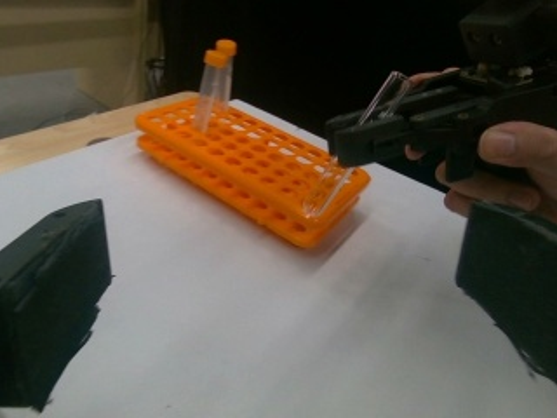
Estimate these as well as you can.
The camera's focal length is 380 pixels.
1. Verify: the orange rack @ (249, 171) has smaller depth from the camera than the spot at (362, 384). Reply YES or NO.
NO
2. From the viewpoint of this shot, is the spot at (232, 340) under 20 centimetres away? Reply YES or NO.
NO
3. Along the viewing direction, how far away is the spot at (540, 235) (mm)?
The spot at (540, 235) sits about 79 millimetres away.
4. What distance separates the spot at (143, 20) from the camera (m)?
It's 1.591 metres away.
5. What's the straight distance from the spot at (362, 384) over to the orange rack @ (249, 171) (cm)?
About 20.8 centimetres.
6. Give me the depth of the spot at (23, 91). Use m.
The depth is 1.898 metres.
